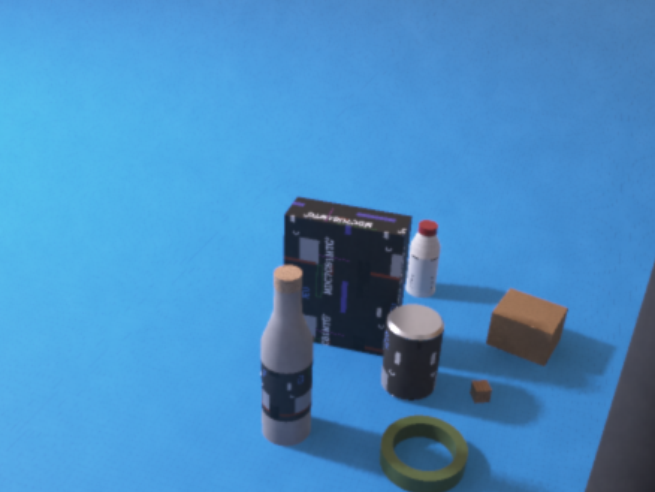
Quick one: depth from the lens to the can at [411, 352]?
about 90.4 cm
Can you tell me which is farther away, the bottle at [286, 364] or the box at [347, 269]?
the box
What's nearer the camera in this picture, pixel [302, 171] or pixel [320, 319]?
pixel [320, 319]
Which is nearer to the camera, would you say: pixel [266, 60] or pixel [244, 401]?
pixel [244, 401]
